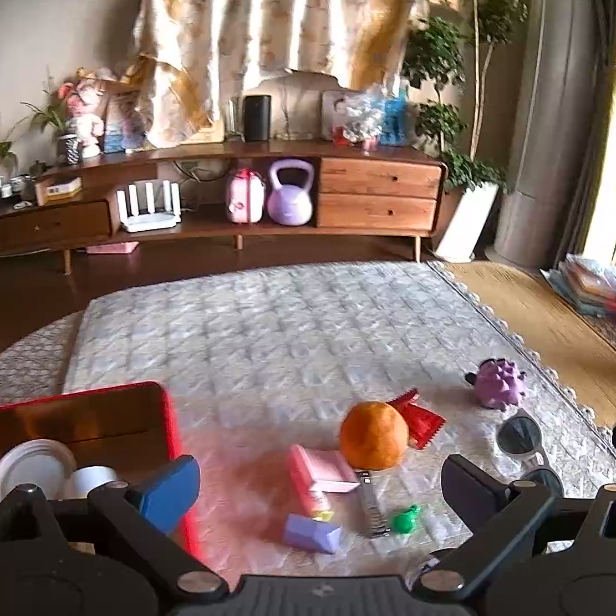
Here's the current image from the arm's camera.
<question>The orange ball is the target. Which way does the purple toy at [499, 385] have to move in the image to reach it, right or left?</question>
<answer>left</answer>
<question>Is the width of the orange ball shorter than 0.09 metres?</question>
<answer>yes</answer>
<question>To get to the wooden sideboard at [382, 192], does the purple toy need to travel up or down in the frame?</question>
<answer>up</answer>
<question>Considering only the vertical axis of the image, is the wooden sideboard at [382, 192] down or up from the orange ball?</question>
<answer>up</answer>
